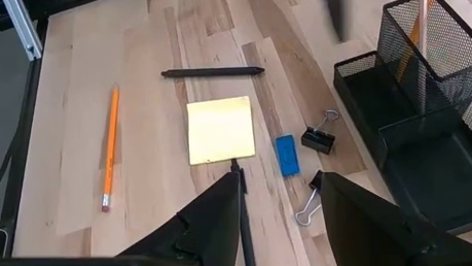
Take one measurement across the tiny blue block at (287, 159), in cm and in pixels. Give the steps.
True size: about 4.5 cm
Edge pixels: (284, 136), (290, 174)
Size in the image = sqrt((290 - 284)^2 + (174 - 136)^2) = 38 px
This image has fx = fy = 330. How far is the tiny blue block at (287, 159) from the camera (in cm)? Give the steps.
Distance from the camera = focal length * true size / size in the image = 330 * 4.5 / 38 = 39.1 cm
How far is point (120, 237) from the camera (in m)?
0.357
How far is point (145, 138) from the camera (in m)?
0.420
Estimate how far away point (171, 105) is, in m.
0.441
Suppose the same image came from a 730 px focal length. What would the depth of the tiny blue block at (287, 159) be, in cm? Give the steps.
Distance from the camera = focal length * true size / size in the image = 730 * 4.5 / 38 = 86.4 cm
